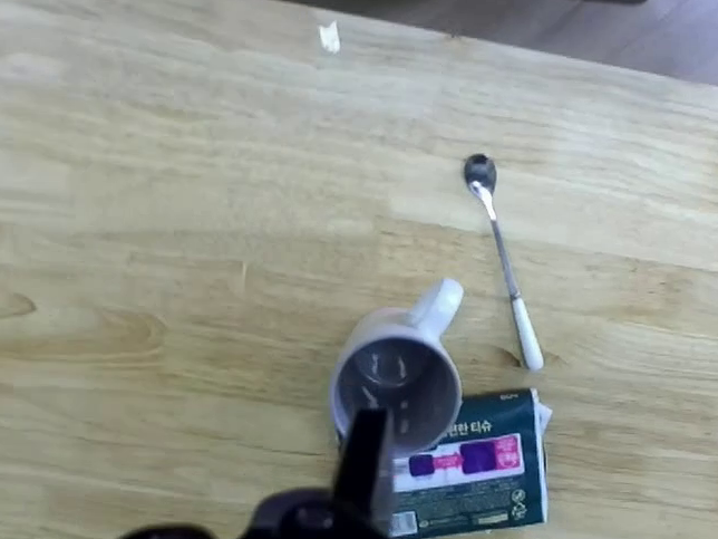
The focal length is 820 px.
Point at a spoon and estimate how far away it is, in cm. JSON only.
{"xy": [482, 175], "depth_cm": 61.3}
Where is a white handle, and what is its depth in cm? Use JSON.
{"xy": [521, 311], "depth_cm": 64.4}
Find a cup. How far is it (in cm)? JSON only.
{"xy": [397, 373], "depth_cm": 64.1}
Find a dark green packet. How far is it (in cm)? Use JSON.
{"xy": [472, 484], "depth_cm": 64.7}
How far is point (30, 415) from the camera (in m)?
0.632
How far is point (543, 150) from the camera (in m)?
0.620
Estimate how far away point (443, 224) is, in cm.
62.6
